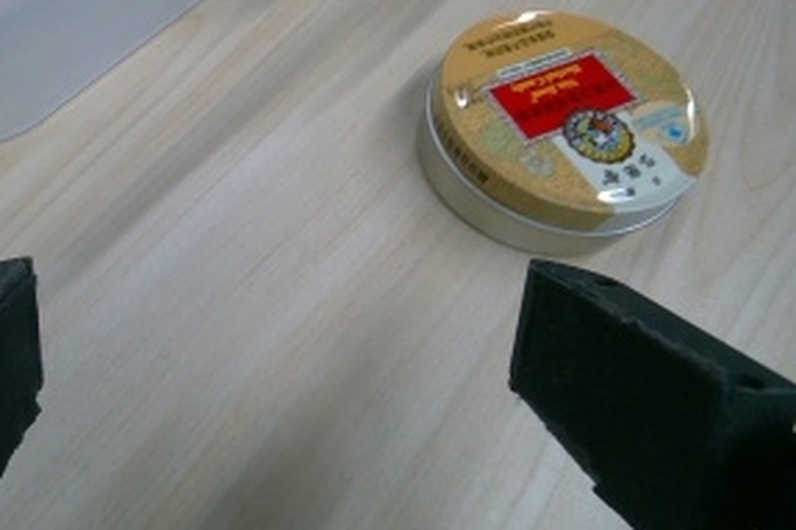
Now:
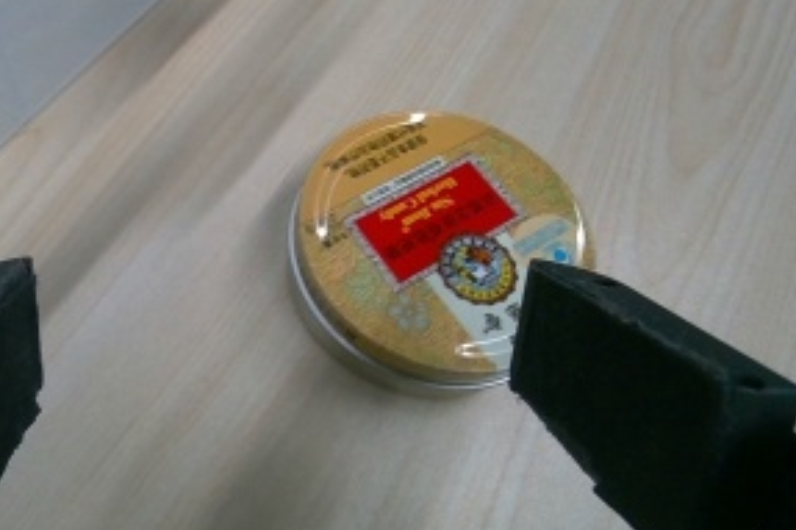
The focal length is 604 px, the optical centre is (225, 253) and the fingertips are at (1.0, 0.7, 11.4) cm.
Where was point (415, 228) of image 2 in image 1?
[543, 100]
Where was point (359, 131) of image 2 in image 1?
[494, 23]
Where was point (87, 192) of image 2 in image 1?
[241, 68]
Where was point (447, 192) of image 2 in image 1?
[572, 76]
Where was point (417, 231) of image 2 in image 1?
[544, 103]
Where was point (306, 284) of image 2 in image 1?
[442, 137]
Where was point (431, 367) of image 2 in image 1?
[555, 204]
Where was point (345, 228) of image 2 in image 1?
[481, 94]
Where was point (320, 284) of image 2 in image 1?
[459, 132]
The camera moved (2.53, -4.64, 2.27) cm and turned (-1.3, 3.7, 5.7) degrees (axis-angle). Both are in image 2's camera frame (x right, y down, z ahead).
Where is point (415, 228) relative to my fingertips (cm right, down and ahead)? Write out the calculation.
Same point in image 1: (543, 100)
Lens distortion: small
Corrected for the turn = (543, 100) rotated by (1.3, -3.7, -5.7) degrees = (480, 62)
Disparity in y = 62 - 228 = -166 px
Pixels from centre = 62 - 253 = -191 px
Depth = (focal length * move down - pixels from centre * move ahead) / disparity = (604 * (-4.64) - (-191) * 2.27) / (-166) = (-2802.56 - (-433.57)) / (-166) = -2368.99 / (-166) = 14.3 cm
Right of the camera = (x - centre x) * depth / focal length = (415 - 225) * 14.3 / 604 = 4.5 cm
Down from the camera = (y - centre y) * depth / focal length = (228 - 253) * 14.3 / 604 = -0.6 cm
Offset = (right, down, depth) - fingertips = (4.5, -0.6, 14.3) - (1.0, 0.7, 11.4) = (3.5, -1.3, 2.9) cm
Between the fingers? no
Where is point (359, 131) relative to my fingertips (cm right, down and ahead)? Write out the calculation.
Same point in image 1: (494, 23)
Lens distortion: small
Corrected for the turn = (494, 23) rotated by (1.3, -3.7, -5.7) degrees = (427, -10)
Disparity in y = -10 - 131 = -141 px
Pixels from centre = -10 - 253 = -263 px
Depth = (focal length * move down - pixels from centre * move ahead) / disparity = (604 * (-4.64) - (-263) * 2.27) / (-141) = (-2802.56 - (-597.01)) / (-141) = -2205.55 / (-141) = 15.6 cm
Right of the camera = (x - centre x) * depth / focal length = (359 - 225) * 15.6 / 604 = 3.5 cm
Down from the camera = (y - centre y) * depth / focal length = (131 - 253) * 15.6 / 604 = -3.2 cm
Offset = (right, down, depth) - fingertips = (3.5, -3.2, 15.6) - (1.0, 0.7, 11.4) = (2.5, -3.9, 4.2) cm
Between the fingers? no
